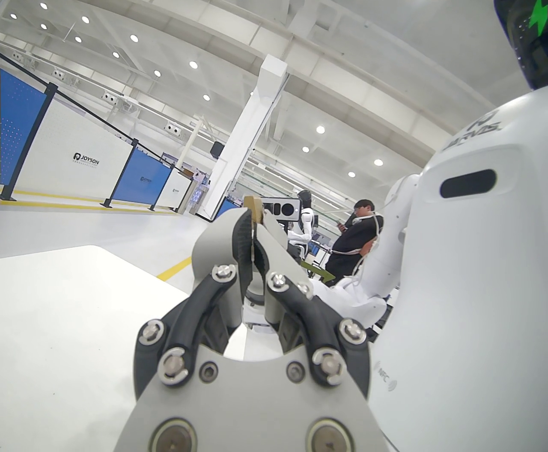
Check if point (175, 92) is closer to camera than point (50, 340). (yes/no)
No
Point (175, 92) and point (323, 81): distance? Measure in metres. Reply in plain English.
Roughly 5.37 m.
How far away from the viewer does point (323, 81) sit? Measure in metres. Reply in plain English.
5.77 m.
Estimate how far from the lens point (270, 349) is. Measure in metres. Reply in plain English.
It's roughly 1.84 m from the lens.
